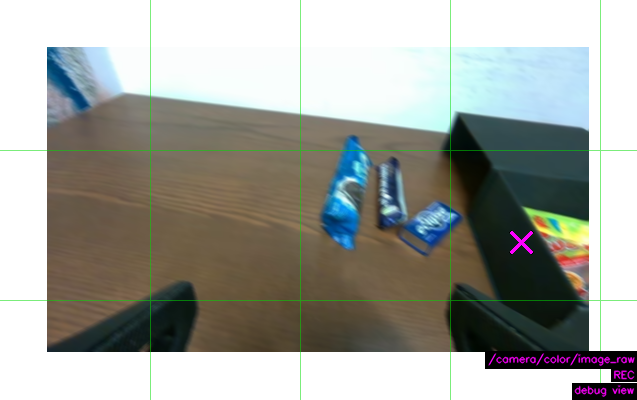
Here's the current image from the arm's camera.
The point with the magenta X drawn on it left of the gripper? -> No
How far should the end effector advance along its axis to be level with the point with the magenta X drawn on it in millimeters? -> The point with the magenta X drawn on it: 140 millimetres.
